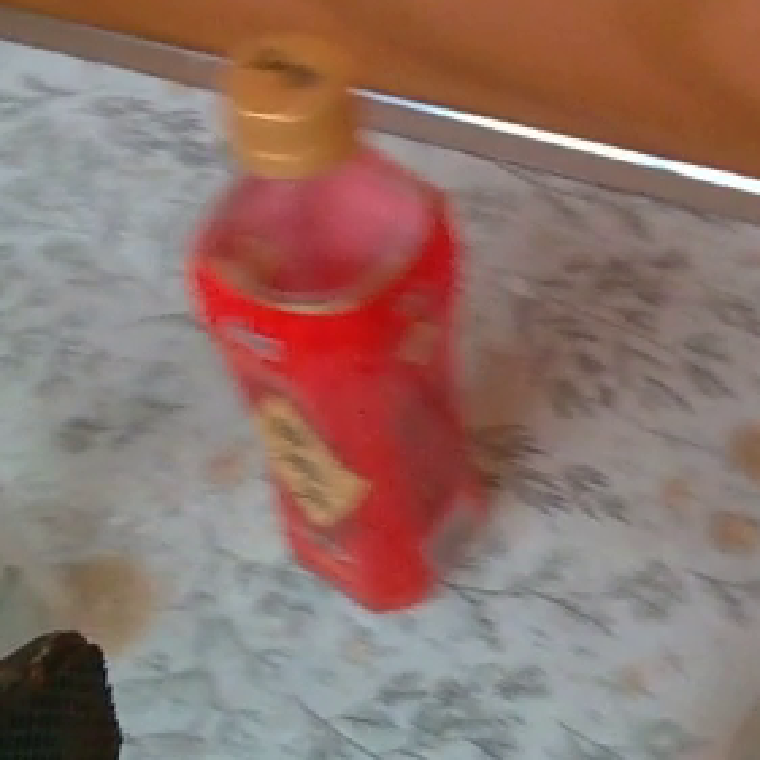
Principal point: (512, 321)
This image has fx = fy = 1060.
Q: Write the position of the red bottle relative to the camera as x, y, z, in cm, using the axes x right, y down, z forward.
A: (-4.4, -1.4, 24.9)
